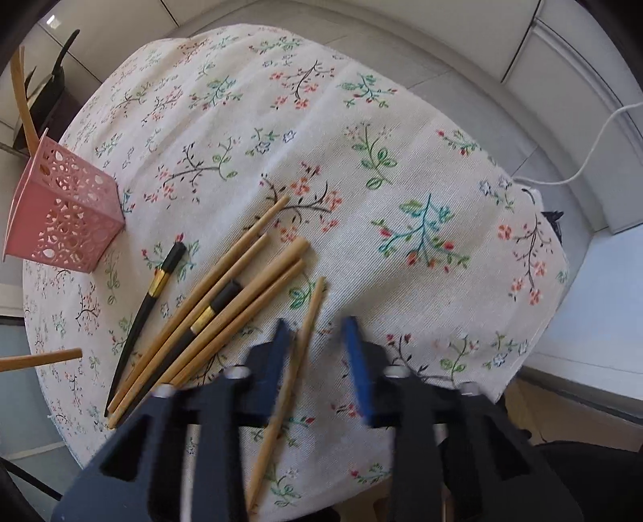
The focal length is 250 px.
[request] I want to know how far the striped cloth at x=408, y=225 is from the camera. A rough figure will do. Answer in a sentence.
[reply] I can't tell, because I don't see any striped cloth.
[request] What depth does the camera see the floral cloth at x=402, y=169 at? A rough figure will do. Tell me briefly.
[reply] Somewhere near 131 millimetres.
